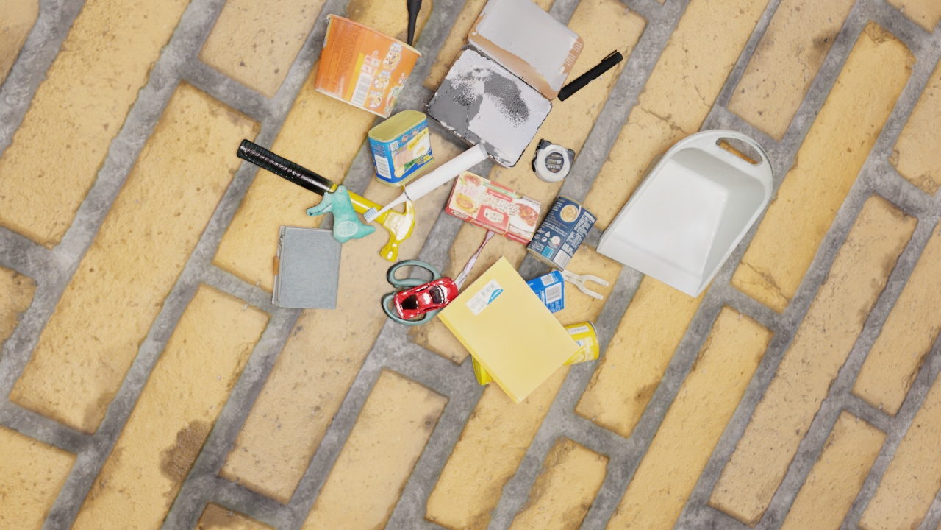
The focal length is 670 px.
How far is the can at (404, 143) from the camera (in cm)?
105.8
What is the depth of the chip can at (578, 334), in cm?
115.6
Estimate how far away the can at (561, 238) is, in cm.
114.2
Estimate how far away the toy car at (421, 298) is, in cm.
110.6
